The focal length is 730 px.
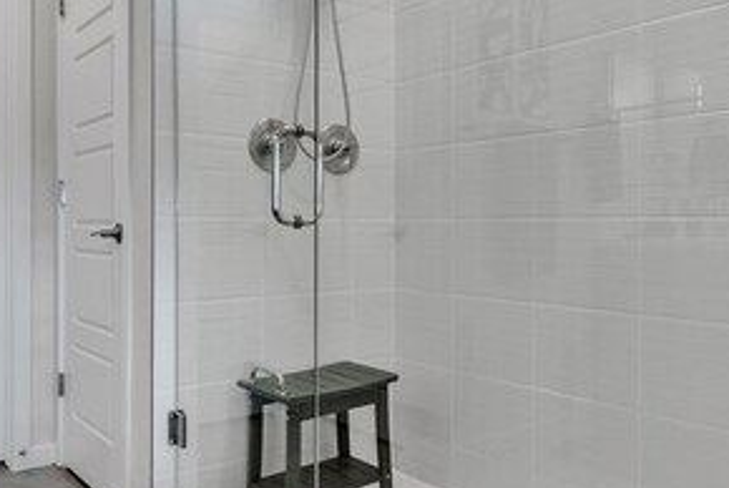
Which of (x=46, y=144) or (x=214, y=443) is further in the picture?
(x=46, y=144)

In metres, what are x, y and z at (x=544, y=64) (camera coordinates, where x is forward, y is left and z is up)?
(2.04, -0.51, 0.51)

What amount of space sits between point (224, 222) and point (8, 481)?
55.7 inches

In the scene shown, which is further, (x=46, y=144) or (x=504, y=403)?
(x=46, y=144)

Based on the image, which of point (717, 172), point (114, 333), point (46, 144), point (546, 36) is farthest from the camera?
point (46, 144)

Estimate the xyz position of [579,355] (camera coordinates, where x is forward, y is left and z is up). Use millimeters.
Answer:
(1971, -586, -301)

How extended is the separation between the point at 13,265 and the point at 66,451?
74cm

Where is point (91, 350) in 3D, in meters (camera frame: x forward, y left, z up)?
(2.67, 0.96, -0.37)

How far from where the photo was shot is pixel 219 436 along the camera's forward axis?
2183 mm

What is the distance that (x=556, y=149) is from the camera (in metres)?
2.01

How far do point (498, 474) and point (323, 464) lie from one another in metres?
0.52

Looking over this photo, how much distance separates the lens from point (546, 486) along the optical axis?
2.04 m

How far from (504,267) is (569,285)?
0.23m

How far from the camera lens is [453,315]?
231 cm

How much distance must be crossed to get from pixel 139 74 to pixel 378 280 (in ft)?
3.21

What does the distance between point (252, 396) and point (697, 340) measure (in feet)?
3.97

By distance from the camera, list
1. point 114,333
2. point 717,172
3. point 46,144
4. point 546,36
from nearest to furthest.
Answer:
point 717,172 → point 546,36 → point 114,333 → point 46,144

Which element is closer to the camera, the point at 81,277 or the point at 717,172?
the point at 717,172

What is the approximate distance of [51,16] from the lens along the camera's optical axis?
9.72 ft

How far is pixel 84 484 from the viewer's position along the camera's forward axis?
2.74 meters

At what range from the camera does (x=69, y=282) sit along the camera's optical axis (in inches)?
114

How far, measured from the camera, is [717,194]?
1.65 meters

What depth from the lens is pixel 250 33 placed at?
84.5 inches
